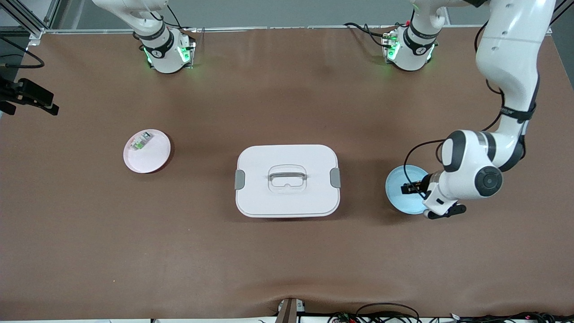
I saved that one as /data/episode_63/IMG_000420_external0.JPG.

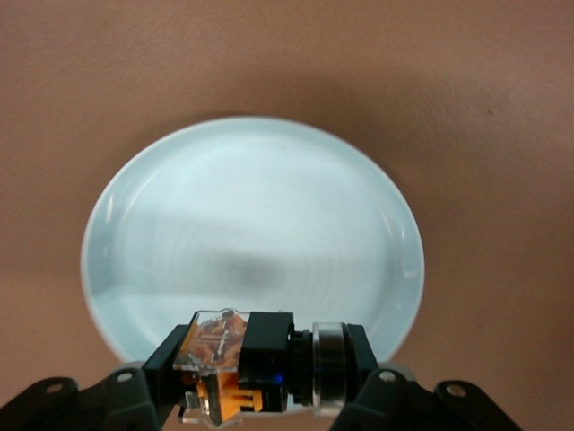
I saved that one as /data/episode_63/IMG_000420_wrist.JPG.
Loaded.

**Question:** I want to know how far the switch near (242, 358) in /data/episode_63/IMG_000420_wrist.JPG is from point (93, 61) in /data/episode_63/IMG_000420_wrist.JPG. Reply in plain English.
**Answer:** As the crow flies, the switch near (242, 358) in /data/episode_63/IMG_000420_wrist.JPG to point (93, 61) in /data/episode_63/IMG_000420_wrist.JPG is 15.1 cm.

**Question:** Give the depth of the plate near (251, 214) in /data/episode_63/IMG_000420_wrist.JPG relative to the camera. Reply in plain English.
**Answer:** The camera sees the plate near (251, 214) in /data/episode_63/IMG_000420_wrist.JPG at a depth of 19.1 cm.

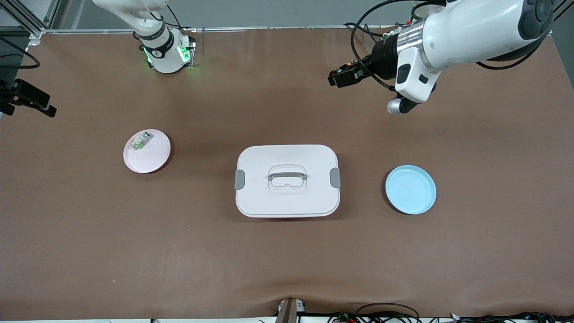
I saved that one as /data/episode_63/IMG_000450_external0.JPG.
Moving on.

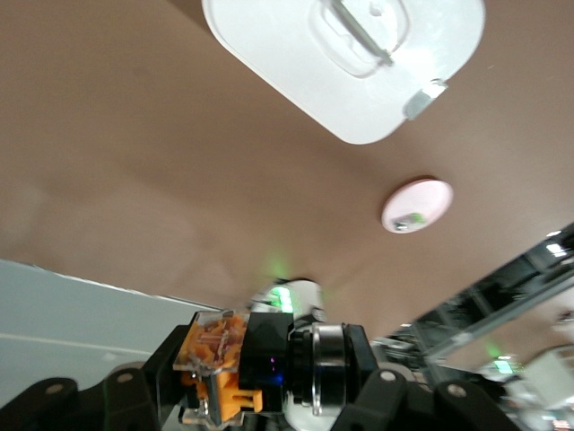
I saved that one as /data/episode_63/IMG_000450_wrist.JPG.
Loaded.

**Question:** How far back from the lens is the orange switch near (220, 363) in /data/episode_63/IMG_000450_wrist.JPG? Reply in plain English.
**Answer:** The orange switch near (220, 363) in /data/episode_63/IMG_000450_wrist.JPG sits 12.1 cm from the camera.

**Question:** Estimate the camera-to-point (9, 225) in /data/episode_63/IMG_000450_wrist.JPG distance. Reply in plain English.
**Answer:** Measured from the camera, point (9, 225) in /data/episode_63/IMG_000450_wrist.JPG is 65.4 cm away.

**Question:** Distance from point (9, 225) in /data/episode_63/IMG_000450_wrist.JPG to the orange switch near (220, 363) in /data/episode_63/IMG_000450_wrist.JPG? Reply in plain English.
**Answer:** A straight line from the orange switch near (220, 363) in /data/episode_63/IMG_000450_wrist.JPG to point (9, 225) in /data/episode_63/IMG_000450_wrist.JPG would be 73.8 cm long.

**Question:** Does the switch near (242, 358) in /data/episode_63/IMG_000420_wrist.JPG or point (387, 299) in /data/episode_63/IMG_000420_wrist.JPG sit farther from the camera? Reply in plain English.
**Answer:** Of the switch near (242, 358) in /data/episode_63/IMG_000420_wrist.JPG and point (387, 299) in /data/episode_63/IMG_000420_wrist.JPG, the one farther from the camera is point (387, 299) in /data/episode_63/IMG_000420_wrist.JPG.

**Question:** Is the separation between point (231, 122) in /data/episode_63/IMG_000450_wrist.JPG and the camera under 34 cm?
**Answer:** No.

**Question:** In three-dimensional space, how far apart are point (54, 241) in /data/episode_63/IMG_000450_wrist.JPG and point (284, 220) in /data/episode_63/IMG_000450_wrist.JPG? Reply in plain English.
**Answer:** The real-world distance between point (54, 241) in /data/episode_63/IMG_000450_wrist.JPG and point (284, 220) in /data/episode_63/IMG_000450_wrist.JPG is approximately 48.7 cm.

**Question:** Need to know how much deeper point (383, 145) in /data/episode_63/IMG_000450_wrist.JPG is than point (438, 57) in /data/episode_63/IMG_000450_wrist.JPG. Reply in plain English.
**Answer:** Seen from the camera, point (383, 145) in /data/episode_63/IMG_000450_wrist.JPG lies further off than point (438, 57) in /data/episode_63/IMG_000450_wrist.JPG by about 29.3 cm.

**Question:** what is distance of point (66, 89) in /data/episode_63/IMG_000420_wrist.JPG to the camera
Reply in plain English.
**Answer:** Looking through the camera, point (66, 89) in /data/episode_63/IMG_000420_wrist.JPG is about 16.7 cm away.

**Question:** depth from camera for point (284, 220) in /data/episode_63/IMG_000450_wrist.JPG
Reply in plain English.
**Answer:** Measured from the camera, point (284, 220) in /data/episode_63/IMG_000450_wrist.JPG is 83.1 cm away.

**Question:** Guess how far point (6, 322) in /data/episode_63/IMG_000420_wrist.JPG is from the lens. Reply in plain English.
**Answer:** The z-distance from the camera to point (6, 322) in /data/episode_63/IMG_000420_wrist.JPG is 21.6 cm.

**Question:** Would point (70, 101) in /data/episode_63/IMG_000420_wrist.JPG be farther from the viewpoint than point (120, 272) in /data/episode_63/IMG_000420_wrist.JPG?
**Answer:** No.

